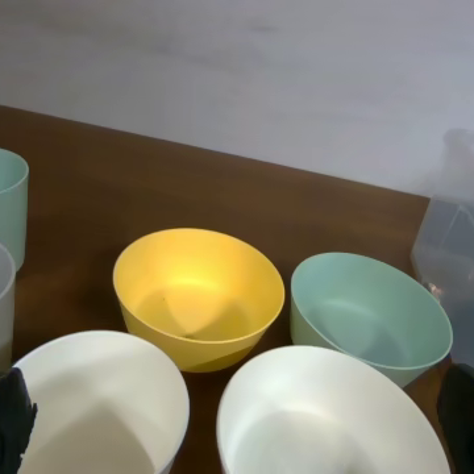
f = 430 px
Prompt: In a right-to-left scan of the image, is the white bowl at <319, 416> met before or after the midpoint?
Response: Before

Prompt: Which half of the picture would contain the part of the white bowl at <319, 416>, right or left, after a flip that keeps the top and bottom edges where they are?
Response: Left

